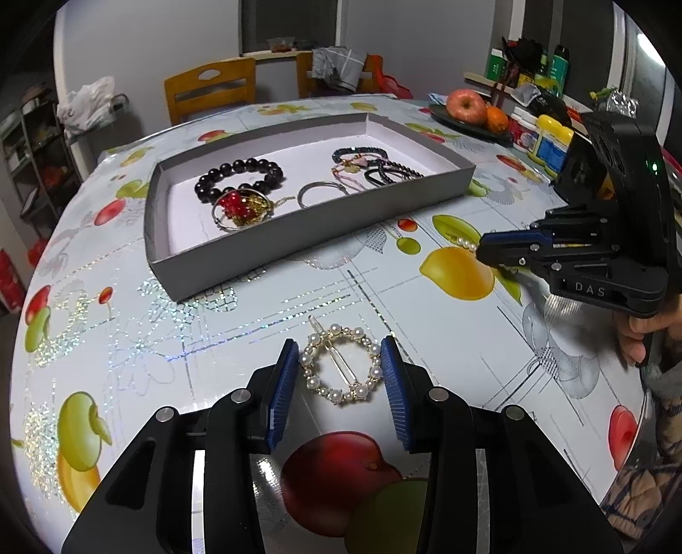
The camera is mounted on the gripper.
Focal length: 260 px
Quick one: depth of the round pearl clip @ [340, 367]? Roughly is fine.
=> 13cm
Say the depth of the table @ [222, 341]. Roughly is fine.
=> 14cm
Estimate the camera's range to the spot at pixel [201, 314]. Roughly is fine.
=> 15cm
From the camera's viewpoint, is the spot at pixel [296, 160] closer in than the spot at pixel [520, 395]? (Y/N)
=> N
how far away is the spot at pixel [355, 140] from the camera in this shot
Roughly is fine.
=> 33cm
